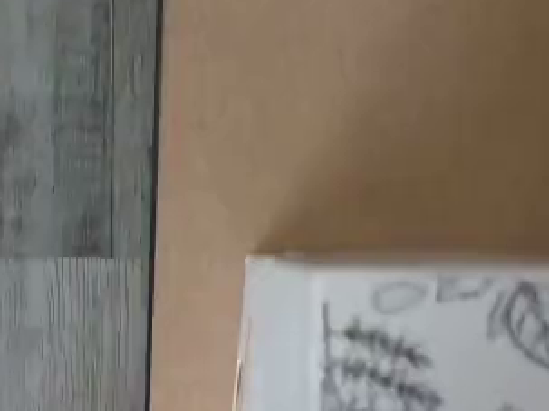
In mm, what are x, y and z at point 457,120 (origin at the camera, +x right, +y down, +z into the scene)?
(50, -23, 301)

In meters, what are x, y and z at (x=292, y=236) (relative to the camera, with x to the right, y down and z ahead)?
(0.005, 0.008, 0.297)

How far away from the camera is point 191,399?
29.3 cm

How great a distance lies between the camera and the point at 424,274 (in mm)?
117

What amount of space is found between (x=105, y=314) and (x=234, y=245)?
8.8 centimetres

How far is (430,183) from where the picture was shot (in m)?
0.300

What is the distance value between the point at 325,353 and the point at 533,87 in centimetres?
20.5

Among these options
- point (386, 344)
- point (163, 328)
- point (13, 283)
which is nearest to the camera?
point (386, 344)

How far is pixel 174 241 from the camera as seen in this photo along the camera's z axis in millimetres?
295

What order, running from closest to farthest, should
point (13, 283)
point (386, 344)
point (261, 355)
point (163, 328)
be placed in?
point (386, 344)
point (261, 355)
point (163, 328)
point (13, 283)

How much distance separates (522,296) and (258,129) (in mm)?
187

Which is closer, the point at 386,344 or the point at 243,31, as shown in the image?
the point at 386,344

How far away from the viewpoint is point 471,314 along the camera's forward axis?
11.5 cm

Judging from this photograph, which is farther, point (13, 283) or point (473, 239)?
point (13, 283)

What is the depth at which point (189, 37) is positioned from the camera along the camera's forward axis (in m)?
0.298

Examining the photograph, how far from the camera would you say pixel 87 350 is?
36.5 cm

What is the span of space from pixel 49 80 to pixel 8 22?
24mm

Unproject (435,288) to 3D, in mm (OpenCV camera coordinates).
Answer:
(17, 9, 115)

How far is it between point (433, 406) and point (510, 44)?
0.676ft

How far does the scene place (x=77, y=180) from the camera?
36.7cm

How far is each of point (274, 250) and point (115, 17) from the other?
0.119 m

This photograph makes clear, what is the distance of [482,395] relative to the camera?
4.48 inches

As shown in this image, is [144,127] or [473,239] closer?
[473,239]
